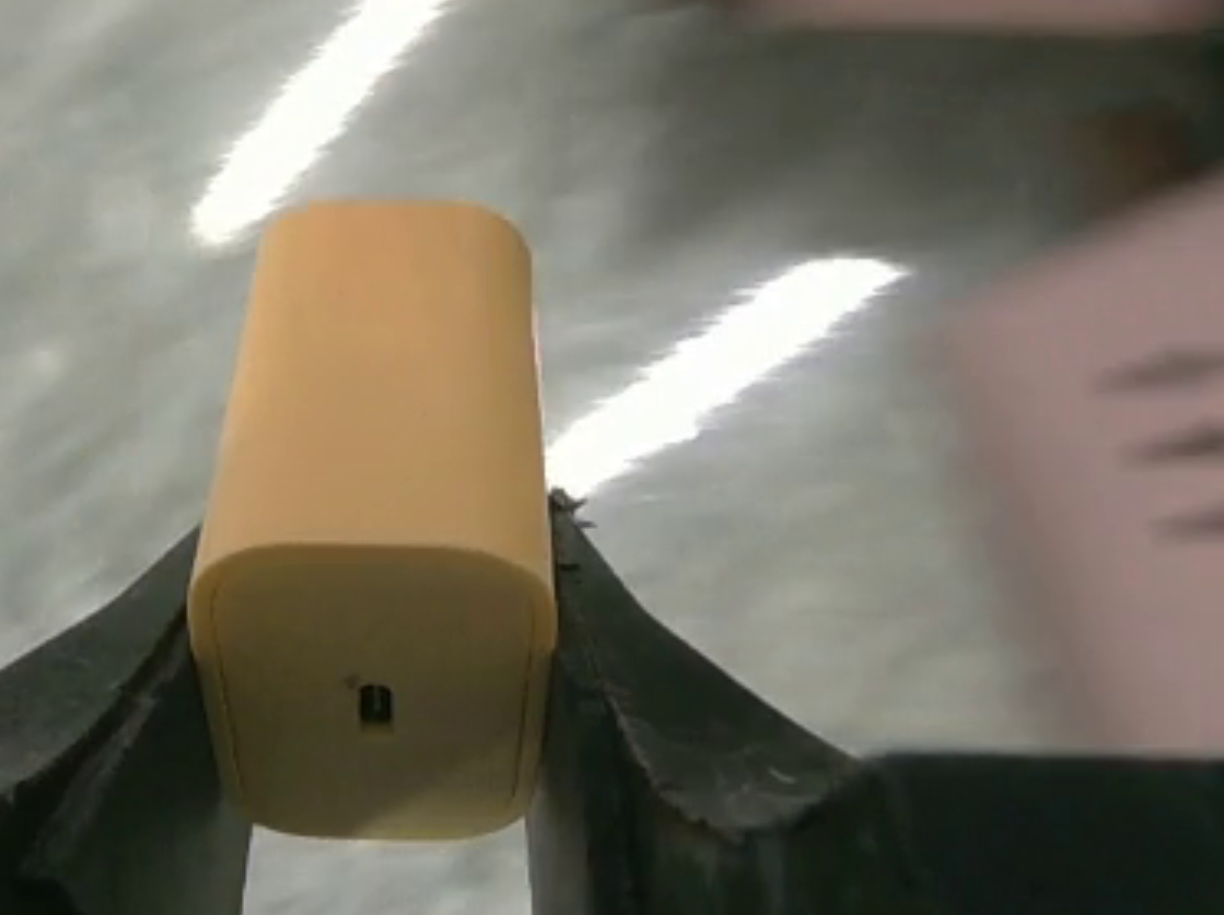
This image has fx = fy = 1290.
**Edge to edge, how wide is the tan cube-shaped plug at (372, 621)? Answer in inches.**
approx. 1.0 inches

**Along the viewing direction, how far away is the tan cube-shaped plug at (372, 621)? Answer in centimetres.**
approx. 9.8 centimetres

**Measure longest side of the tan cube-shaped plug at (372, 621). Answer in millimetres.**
approx. 58 millimetres

